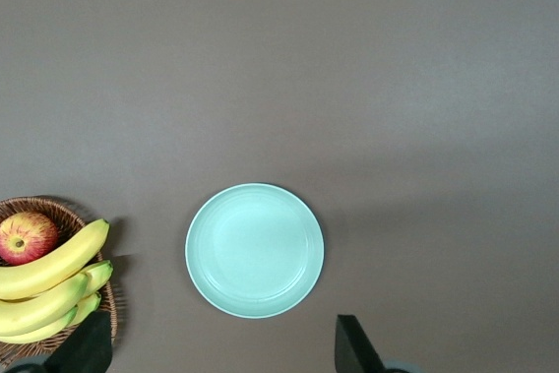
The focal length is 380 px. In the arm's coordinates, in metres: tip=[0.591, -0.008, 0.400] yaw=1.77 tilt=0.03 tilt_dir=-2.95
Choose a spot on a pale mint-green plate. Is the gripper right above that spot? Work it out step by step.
Pale mint-green plate: at (255, 241)
Going straight down, the gripper lands at: (241, 218)
Gap right in the image ≈ 0.019 m
Gap up in the image ≈ -0.036 m
Image right, in the arm's axes = (cos(yaw), sin(yaw)) = (cos(1.77), sin(1.77)) = (-0.198, 0.980)
Image up, in the arm's axes = (-sin(yaw), cos(yaw)) = (-0.980, -0.198)
Move = gap right · image right + gap up · image up = 0.019 · (-0.198, 0.980) + (-0.036) · (-0.980, -0.198) = (0.032, 0.026) m
Goal = tip + move = (0.591, -0.008) + (0.032, 0.026) = (0.623, 0.018) m
Distance to move = √(0.032² + 0.026²) = 0.041 m
Lined up (within 0.02 m)? 0.041 ≥ 0.02, so no
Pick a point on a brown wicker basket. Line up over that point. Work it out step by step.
Brown wicker basket: at (69, 222)
Going straight down, the gripper lands at: (241, 218)
Gap right in the image ≈ -0.244 m
Gap up in the image ≈ 0.002 m
Image right, in the arm's axes = (cos(yaw), sin(yaw)) = (cos(1.77), sin(1.77)) = (-0.198, 0.980)
Image up, in the arm's axes = (-sin(yaw), cos(yaw)) = (-0.980, -0.198)
Move = gap right · image right + gap up · image up = -0.244 · (-0.198, 0.980) + 0.002 · (-0.980, -0.198) = (0.046, -0.240) m
Goal = tip + move = (0.591, -0.008) + (0.046, -0.240) = (0.637, -0.248) m
Distance to move = √(0.046² + (-0.240)²) = 0.244 m
Lined up already (within 0.02 m)? 0.244 ≥ 0.02, so no
